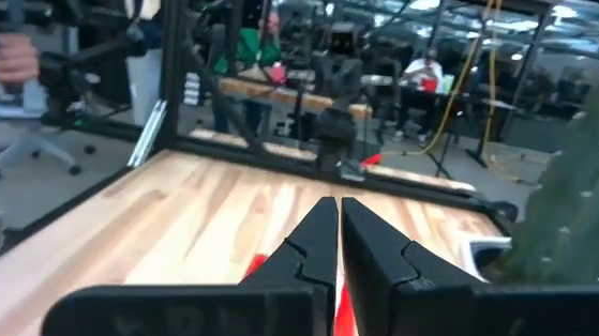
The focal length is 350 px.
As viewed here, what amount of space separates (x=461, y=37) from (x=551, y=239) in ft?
16.49

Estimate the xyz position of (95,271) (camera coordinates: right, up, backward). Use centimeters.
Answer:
(-23.1, -11.7, -40.6)

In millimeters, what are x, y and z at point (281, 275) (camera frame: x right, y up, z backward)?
(-3, -19, -61)

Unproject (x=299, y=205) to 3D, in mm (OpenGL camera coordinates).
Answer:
(1, -70, -648)

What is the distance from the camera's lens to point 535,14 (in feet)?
14.22

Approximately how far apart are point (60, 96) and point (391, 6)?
451.4 centimetres

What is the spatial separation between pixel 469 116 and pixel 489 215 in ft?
14.62

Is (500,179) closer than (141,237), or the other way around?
(141,237)

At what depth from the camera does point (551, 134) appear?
4789mm

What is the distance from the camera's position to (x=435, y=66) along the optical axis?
4372 millimetres

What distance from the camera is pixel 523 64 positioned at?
14.906 feet

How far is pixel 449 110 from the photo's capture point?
14.981ft

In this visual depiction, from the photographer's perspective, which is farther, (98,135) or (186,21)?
(98,135)

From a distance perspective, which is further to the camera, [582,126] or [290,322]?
[582,126]

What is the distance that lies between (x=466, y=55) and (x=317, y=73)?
4811mm

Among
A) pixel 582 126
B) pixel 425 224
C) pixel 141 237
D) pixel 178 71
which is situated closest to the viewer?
pixel 582 126

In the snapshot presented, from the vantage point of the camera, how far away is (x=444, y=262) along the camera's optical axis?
6.6 centimetres

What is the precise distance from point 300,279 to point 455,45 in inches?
206.08

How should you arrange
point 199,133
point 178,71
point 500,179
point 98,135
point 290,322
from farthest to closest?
point 500,179 > point 199,133 > point 98,135 > point 178,71 > point 290,322

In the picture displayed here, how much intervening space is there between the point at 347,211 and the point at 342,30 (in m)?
0.51

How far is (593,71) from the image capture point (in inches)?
176.74

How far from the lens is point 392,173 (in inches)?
33.89

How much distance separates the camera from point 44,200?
75.47 inches
